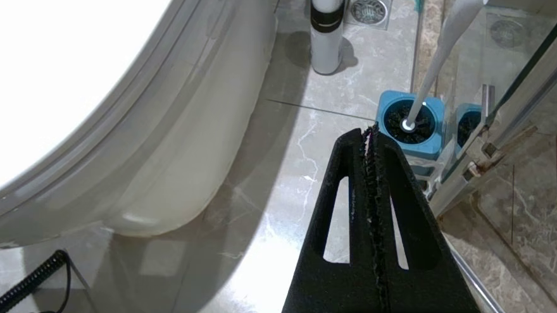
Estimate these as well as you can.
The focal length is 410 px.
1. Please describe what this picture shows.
A black gripper points down at a grey tiled bathroom floor, with a white toilet on the left, a white cylindrical object with a black band at the top, and a white-handled brush in a blue holder beside a glass panel on the right.
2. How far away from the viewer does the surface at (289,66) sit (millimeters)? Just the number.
824
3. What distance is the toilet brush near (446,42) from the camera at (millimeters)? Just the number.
406
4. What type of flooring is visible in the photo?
Glossy grey tiles
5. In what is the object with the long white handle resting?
A blue holder
